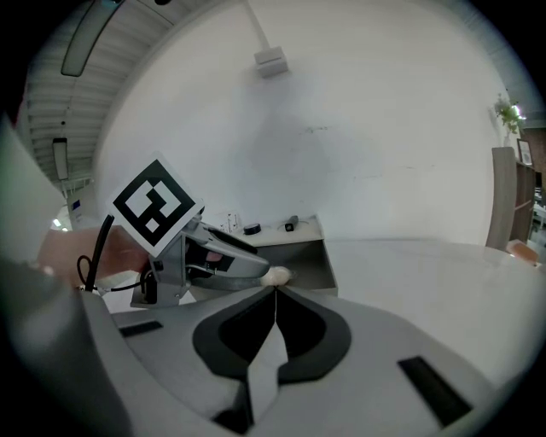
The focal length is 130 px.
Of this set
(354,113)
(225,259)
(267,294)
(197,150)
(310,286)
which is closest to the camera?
(267,294)

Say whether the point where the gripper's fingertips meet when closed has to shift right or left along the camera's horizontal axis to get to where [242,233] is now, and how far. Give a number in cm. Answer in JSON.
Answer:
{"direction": "left", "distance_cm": 8.5}

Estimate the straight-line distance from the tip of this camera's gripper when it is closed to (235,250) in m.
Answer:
0.06

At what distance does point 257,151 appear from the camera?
34.8 centimetres

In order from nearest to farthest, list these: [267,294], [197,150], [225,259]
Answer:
[267,294]
[225,259]
[197,150]

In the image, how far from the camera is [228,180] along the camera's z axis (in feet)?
1.29

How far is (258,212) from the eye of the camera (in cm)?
39.8

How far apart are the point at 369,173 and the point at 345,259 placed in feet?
0.78

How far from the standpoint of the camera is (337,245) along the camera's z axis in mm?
334

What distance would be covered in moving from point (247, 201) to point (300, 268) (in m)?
0.25

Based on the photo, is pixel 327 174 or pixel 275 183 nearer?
pixel 327 174

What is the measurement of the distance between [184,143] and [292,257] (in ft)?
1.80

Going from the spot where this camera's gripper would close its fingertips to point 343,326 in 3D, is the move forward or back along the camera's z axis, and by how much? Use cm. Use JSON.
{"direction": "back", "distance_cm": 6.0}

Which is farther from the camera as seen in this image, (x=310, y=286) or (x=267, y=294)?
(x=310, y=286)

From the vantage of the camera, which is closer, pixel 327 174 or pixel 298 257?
pixel 298 257

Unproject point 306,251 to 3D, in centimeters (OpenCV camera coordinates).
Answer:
(6.7, 6.4, 26.3)

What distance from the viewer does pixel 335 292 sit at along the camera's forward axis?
0.413ft

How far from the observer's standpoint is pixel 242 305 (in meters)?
0.07

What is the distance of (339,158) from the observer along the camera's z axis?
30.2 cm

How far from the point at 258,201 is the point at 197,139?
32.5cm

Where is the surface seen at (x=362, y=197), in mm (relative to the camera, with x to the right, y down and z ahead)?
(242, -64, 314)

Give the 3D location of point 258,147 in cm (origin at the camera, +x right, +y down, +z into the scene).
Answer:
(-4.6, -21.4, 34.4)

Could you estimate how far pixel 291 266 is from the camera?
0.891 feet

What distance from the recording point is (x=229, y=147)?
0.36m

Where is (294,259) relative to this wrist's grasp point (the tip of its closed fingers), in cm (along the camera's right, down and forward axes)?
(5.1, 3.3, 16.9)

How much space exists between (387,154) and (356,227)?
0.23 meters

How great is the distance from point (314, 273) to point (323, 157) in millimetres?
287
